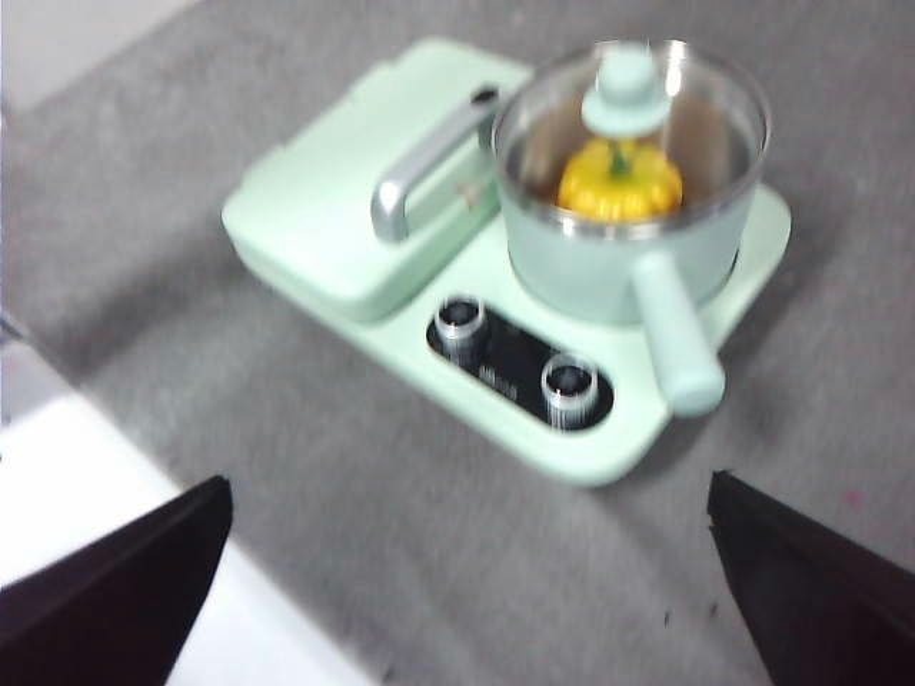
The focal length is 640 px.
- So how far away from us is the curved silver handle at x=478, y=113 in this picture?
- 44.2 centimeters
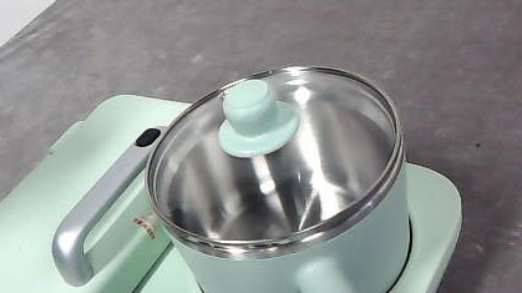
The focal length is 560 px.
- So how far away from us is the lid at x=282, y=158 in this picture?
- 32.8 centimeters
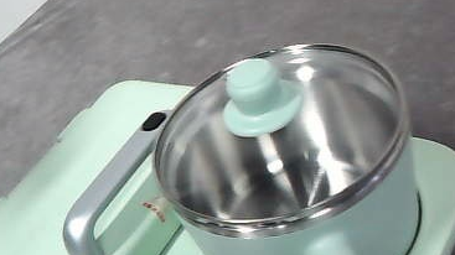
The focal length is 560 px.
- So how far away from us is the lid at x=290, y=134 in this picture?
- 32.3 centimeters
